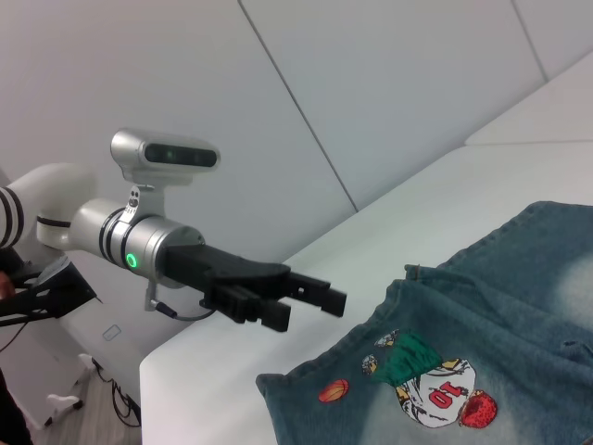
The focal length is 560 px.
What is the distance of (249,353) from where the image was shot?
0.64 meters

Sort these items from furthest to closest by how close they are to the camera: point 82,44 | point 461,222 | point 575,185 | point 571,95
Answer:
point 571,95
point 82,44
point 461,222
point 575,185

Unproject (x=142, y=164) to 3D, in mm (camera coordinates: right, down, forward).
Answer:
(-138, -51, 486)

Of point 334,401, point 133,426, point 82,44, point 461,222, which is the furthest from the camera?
point 133,426

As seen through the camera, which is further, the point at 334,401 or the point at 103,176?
the point at 103,176

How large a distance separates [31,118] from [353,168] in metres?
0.46

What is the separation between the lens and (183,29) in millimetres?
773

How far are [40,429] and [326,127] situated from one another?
7.687ft

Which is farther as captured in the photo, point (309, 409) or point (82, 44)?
point (82, 44)

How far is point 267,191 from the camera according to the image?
856 millimetres

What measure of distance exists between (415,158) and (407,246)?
0.28 metres

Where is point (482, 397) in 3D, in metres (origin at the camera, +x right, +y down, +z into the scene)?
(0.121, 0.116, 0.380)

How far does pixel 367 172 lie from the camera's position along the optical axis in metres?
0.90

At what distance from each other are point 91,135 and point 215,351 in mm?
338

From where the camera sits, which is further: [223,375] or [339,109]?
[339,109]

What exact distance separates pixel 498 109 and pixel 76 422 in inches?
87.14

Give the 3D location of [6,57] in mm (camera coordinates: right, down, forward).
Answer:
(-374, -211, 717)

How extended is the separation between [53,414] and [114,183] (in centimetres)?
221.7

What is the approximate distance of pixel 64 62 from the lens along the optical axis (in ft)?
2.42

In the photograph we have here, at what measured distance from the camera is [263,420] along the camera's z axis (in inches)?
19.87

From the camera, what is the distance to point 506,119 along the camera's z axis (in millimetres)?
906

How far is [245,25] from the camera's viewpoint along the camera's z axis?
79.6 centimetres

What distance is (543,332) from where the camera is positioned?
0.39 m
